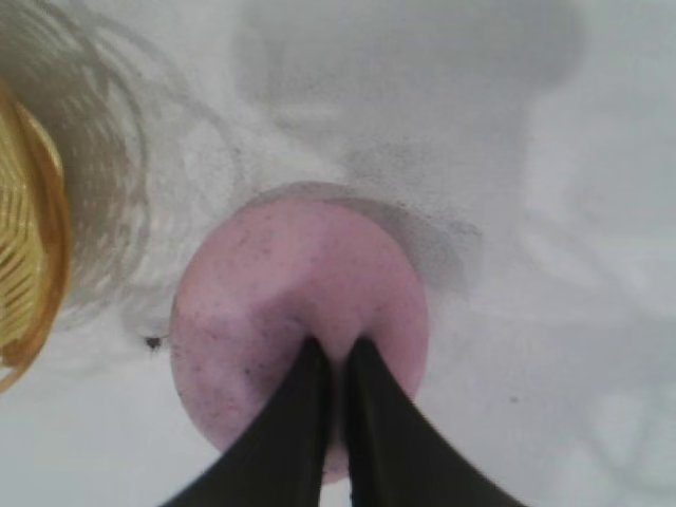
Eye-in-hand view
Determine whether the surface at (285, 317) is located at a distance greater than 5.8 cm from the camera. Yes.
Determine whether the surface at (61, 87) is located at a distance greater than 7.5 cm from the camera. Yes.
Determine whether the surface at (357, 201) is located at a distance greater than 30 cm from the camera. No.
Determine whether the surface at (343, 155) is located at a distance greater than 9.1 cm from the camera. Yes.
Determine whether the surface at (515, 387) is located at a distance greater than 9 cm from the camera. Yes.
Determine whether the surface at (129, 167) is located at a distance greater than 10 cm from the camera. Yes.
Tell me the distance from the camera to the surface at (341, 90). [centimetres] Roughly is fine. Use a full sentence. Along the camera's viewing axis, the surface at (341, 90) is 14 cm out.
